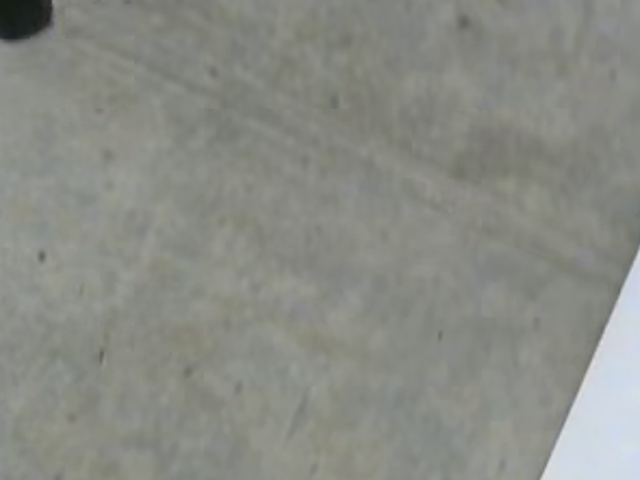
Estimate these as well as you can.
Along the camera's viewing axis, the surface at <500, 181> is 50.9 centimetres out.
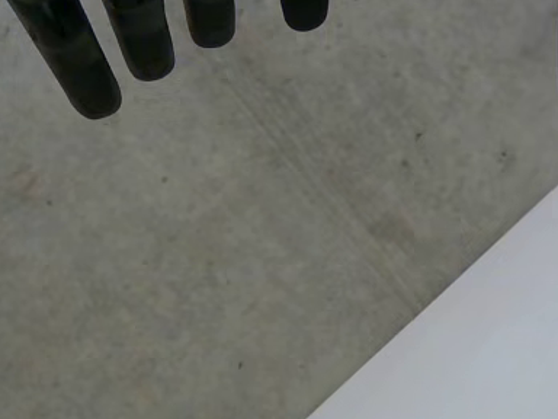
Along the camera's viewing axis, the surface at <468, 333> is 53.5 centimetres out.
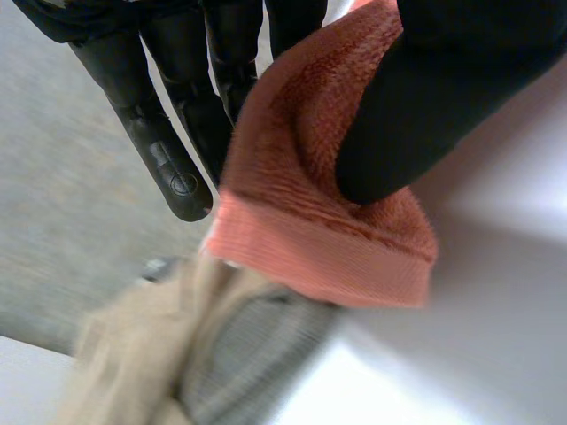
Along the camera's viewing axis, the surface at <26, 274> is 50.5 centimetres out.
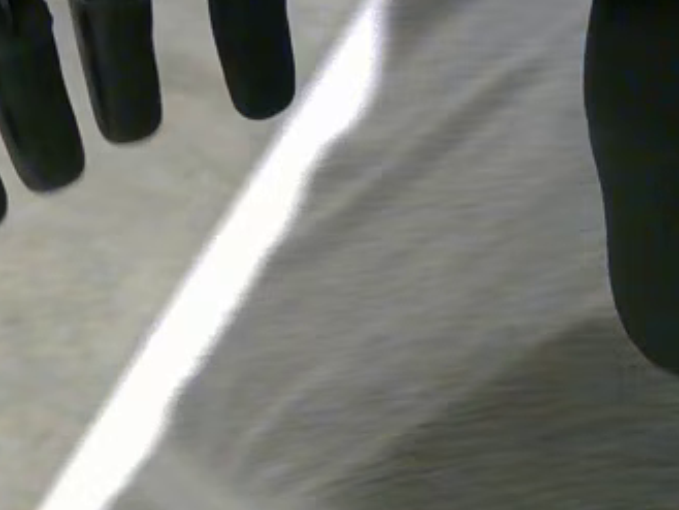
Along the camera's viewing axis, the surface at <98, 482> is 53.3 centimetres out.
